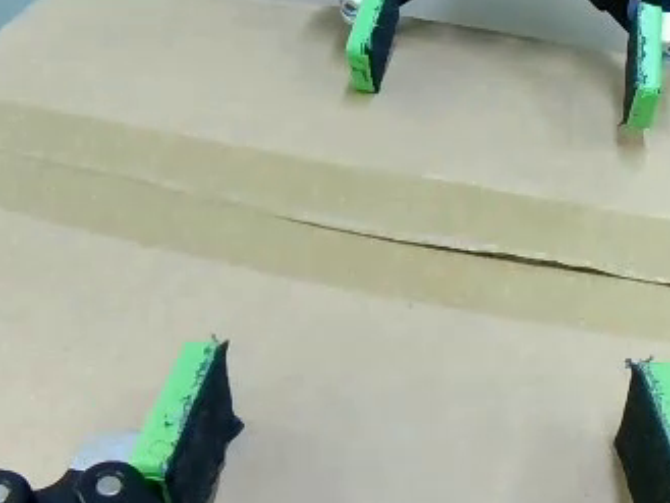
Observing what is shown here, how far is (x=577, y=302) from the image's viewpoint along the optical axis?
0.189m

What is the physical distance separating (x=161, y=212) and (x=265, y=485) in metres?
0.094

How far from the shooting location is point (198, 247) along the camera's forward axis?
204 millimetres

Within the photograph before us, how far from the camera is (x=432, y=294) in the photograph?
19.3 cm

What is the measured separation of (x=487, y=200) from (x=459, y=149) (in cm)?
2.5

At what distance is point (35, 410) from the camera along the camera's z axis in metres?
0.163

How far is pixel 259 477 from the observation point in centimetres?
15.4

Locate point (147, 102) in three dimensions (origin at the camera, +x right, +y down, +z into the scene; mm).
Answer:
(-67, -52, 251)

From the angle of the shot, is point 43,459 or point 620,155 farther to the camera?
point 620,155

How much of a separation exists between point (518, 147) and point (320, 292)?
8.8 centimetres

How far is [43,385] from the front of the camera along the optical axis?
168 millimetres

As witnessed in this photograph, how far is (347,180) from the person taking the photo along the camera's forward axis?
224mm

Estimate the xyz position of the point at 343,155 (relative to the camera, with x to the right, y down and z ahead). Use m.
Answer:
(0.002, -0.030, 0.232)

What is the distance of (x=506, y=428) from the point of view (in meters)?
0.162

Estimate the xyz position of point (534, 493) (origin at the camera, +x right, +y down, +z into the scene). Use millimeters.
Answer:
(42, 53, 148)

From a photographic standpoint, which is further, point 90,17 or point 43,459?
point 90,17

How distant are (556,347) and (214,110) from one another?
0.140 metres

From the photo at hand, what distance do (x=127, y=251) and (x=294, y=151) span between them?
0.064 m

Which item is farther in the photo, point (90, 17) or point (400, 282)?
point (90, 17)

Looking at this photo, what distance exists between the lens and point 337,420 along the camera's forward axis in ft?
0.541

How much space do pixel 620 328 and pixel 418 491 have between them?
72 millimetres
